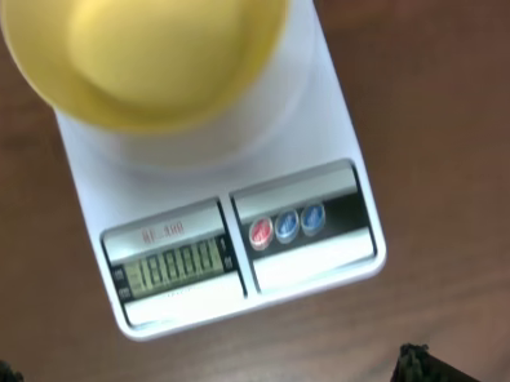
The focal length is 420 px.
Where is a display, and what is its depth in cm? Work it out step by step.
Location: (181, 265)
Edge pixels: (128, 280), (221, 253)
Span in pixels = sqrt((221 - 128)^2 + (280 - 253)^2) = 97 px
True span ≈ 5.3 cm
Distance from the camera = focal length * true span / span in pixels = 420 * 5.3 / 97 = 22.9 cm
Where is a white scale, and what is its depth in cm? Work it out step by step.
Location: (230, 236)
Edge pixels: (85, 216), (352, 131)
Span in pixels = sqrt((352 - 85)^2 + (216 - 131)^2) = 280 px
True span ≈ 15.0 cm
Distance from the camera = focal length * true span / span in pixels = 420 * 15.0 / 280 = 22.5 cm
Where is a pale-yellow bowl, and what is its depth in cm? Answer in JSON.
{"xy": [35, 18], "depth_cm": 18.5}
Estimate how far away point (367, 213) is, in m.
0.224
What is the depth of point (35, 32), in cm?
18.5
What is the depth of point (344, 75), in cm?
24.3
